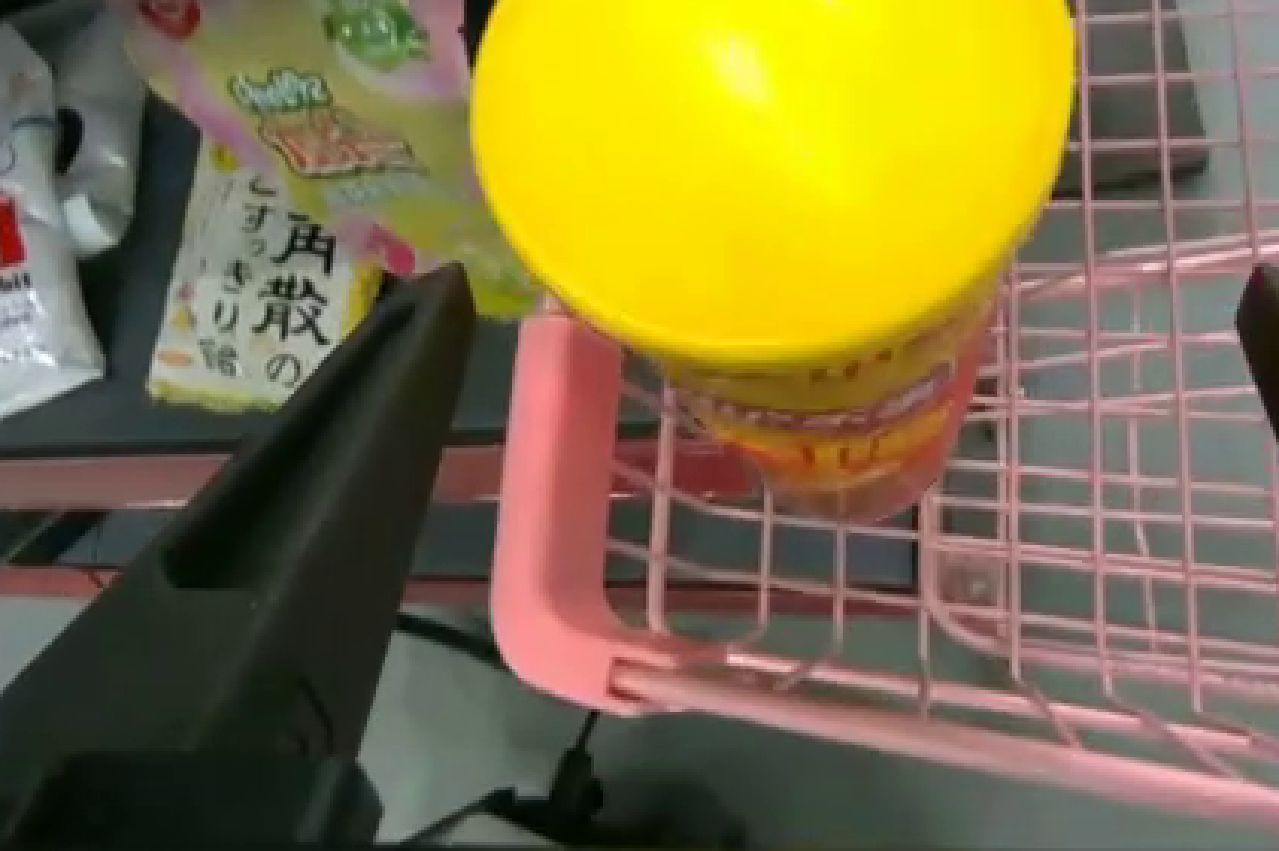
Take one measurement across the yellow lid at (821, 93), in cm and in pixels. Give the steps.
Real size ≈ 6.8 cm
Edge pixels: (474, 93), (1071, 93)
Apparent size = 1071 − 474 = 597 px
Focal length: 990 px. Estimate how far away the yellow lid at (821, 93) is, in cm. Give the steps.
Depth = focal length × real size ÷ apparent size = 990 × 6.8 ÷ 597 = 11.3 cm
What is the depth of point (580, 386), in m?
0.217
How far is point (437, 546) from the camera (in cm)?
92.7
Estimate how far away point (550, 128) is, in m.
0.111
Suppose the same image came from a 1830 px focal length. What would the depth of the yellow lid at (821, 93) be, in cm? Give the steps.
Depth = focal length × real size ÷ apparent size = 1830 × 6.8 ÷ 597 = 20.8 cm
